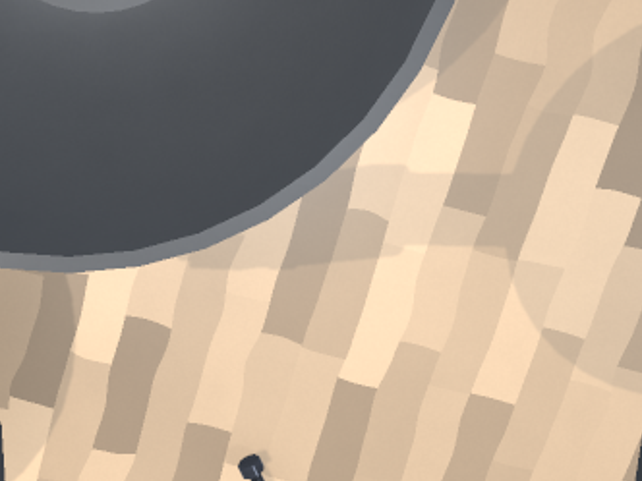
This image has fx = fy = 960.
The camera is separated from the spot at [144, 209] by 175 mm.
Between the bolt at [254, 474] and the spot at [223, 292], the distance is 44 mm.
Along the camera's viewing axis, the bolt at [254, 474] is 229 mm out.
Looking through the camera, the spot at [223, 292] is about 220 mm away.
From the look of it, the spot at [51, 412] is 227 mm from the camera.
The z-distance from the camera to the spot at [283, 213] is 216 mm.
From the look of it, the spot at [354, 458] is 235 mm from the camera.
